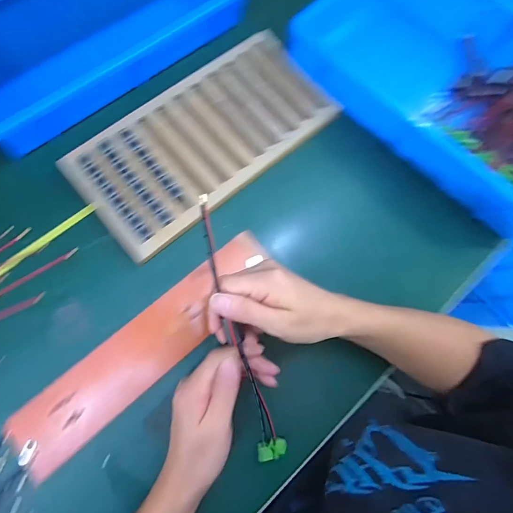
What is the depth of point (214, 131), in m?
0.444
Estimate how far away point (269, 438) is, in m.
0.311
